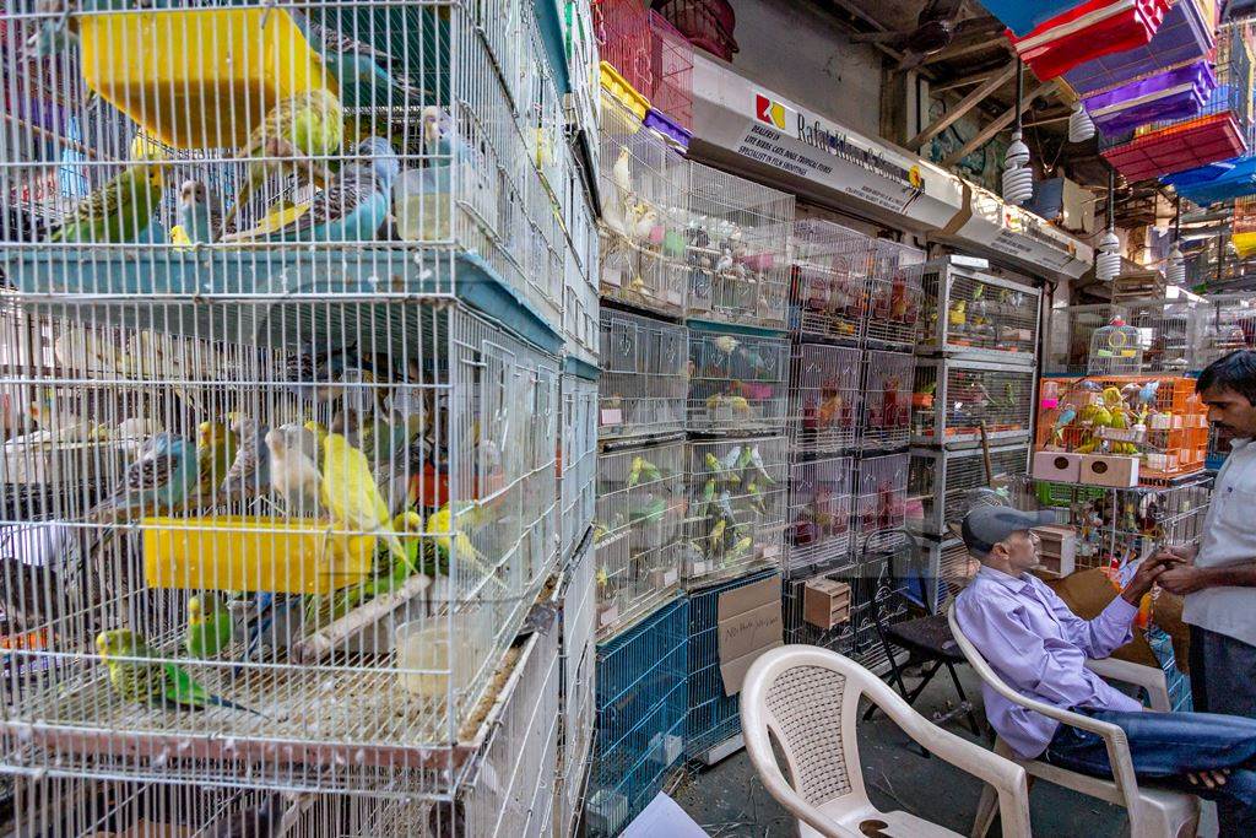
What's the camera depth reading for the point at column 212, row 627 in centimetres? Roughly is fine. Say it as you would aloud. ninety-six centimetres
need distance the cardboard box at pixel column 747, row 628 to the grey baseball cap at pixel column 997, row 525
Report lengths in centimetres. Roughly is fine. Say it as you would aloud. eighty-seven centimetres
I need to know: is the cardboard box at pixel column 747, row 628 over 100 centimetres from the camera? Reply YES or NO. YES
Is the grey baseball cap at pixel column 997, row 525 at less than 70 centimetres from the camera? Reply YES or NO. NO
